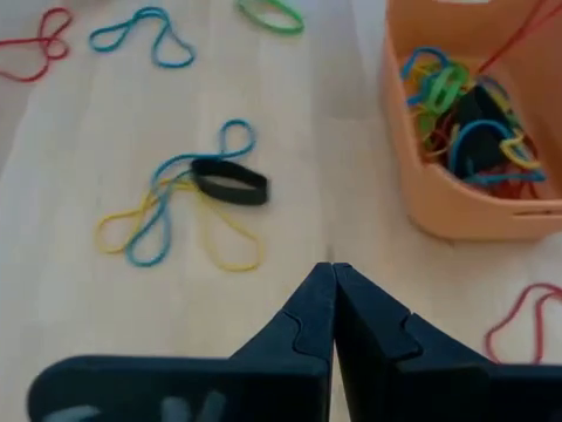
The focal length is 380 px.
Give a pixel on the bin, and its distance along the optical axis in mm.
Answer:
(458, 218), 230 mm

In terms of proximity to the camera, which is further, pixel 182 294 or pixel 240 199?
pixel 240 199

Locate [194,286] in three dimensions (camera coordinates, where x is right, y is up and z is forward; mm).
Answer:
(-56, -49, 246)

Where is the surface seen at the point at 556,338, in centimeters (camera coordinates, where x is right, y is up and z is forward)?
(17.9, -8.2, 24.0)

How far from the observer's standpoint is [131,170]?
0.930 ft

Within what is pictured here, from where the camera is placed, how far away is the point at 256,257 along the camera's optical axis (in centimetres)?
25.6

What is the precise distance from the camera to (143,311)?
238mm

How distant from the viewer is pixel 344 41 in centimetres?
35.8

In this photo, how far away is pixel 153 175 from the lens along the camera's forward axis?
0.280 metres

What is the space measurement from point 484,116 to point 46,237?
1.021ft

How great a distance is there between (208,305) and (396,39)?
26.5 cm

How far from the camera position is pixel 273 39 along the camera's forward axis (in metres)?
0.355

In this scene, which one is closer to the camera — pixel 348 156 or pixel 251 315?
pixel 251 315

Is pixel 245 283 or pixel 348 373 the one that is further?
pixel 245 283

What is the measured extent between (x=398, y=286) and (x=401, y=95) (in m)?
0.130

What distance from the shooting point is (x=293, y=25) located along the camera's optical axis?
0.365 metres

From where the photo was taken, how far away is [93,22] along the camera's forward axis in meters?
0.354

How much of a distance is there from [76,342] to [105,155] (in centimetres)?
13.6
